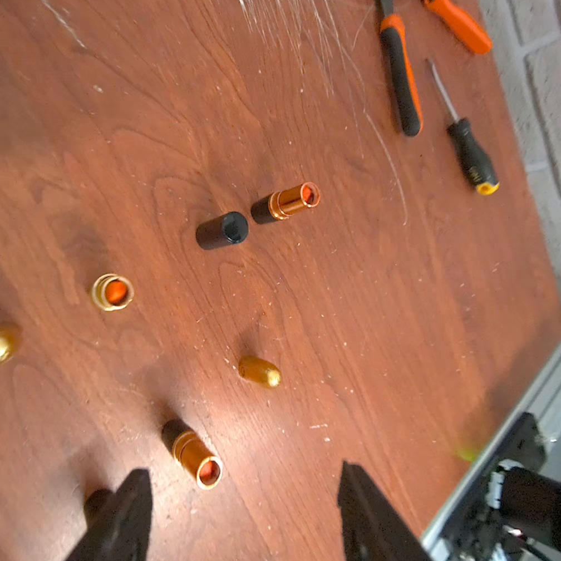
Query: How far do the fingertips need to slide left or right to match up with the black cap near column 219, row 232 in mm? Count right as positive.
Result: -20
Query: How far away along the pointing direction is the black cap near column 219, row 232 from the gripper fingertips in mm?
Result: 166
